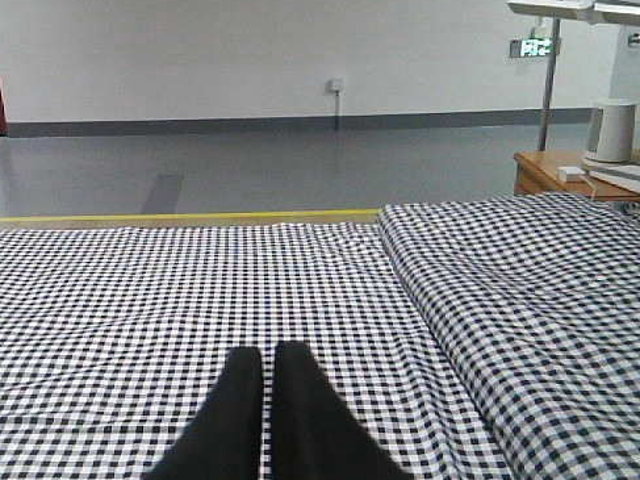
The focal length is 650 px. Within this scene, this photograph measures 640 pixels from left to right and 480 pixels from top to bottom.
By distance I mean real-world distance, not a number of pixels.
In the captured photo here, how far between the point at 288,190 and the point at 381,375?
2626mm

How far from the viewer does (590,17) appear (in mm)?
1609

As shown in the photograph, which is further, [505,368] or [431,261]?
[431,261]

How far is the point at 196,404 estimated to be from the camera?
0.89 m

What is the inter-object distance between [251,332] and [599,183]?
1.21m

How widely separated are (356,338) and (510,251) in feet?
1.23

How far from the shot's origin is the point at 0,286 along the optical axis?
1.22 m

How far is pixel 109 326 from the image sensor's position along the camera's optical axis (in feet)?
3.54

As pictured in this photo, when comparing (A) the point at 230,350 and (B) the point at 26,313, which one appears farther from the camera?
(B) the point at 26,313

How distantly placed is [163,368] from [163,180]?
285.3 cm

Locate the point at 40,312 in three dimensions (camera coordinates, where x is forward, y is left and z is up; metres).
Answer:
(1.119, 0.492, -0.128)

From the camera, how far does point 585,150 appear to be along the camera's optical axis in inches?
81.90

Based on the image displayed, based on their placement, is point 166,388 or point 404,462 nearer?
point 404,462

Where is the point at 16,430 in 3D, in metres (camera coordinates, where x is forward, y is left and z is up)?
(0.819, 0.389, -0.245)

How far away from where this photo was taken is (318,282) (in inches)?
49.12

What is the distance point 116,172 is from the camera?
12.594 feet

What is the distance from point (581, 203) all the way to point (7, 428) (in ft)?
3.87

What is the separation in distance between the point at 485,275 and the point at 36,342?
2.484ft

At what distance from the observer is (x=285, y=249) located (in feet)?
4.61

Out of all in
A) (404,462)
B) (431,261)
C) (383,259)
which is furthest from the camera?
(383,259)

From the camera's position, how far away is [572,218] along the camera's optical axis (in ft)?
4.36

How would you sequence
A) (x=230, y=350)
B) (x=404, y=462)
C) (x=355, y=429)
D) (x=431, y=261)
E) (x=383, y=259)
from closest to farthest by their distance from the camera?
(x=355, y=429) < (x=404, y=462) < (x=230, y=350) < (x=431, y=261) < (x=383, y=259)

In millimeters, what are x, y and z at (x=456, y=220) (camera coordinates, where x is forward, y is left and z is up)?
(1392, -284, 41)
